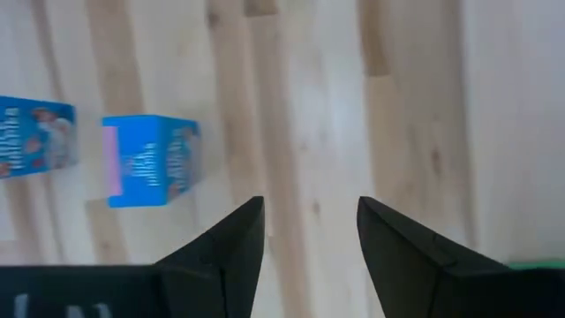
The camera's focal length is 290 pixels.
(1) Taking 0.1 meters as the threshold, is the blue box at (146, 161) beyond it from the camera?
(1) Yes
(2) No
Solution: (1)
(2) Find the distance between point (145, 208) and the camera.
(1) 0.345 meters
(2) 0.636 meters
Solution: (1)
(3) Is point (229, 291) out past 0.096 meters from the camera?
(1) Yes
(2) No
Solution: (2)
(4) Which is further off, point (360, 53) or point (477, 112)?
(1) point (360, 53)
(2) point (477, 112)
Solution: (1)
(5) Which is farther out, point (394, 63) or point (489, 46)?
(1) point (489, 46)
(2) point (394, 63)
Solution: (2)
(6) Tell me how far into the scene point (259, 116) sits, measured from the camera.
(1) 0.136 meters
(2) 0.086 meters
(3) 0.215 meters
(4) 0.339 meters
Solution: (4)
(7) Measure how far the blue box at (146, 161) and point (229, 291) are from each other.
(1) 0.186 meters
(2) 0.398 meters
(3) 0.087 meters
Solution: (1)
